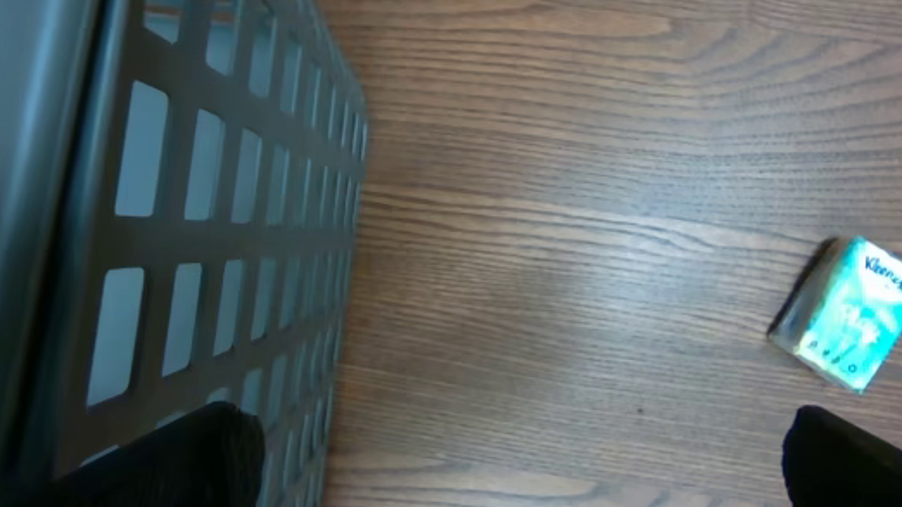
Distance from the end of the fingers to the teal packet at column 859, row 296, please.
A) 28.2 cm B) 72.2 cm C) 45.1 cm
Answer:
A
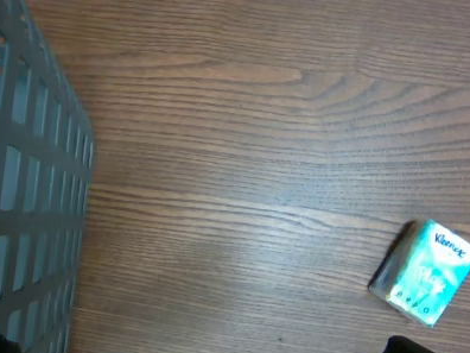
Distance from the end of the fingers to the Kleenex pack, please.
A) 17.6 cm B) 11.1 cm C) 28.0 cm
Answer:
C
